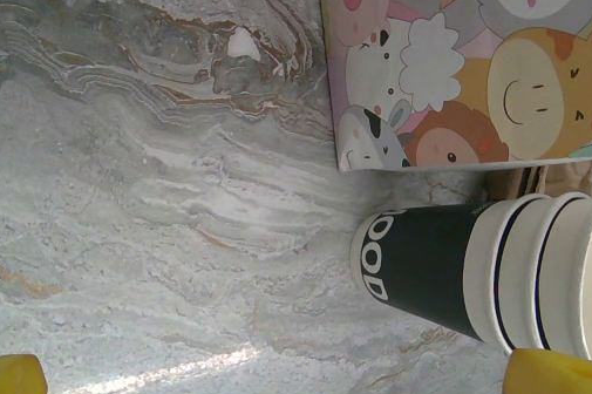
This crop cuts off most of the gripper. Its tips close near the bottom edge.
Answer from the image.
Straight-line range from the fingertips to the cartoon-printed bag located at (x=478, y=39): 6.7 inches.
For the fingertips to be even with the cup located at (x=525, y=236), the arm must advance 4.6 inches.
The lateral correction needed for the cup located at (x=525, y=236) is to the right.
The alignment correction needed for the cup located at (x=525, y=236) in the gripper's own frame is 4.6 inches to the right and 1.3 inches down.
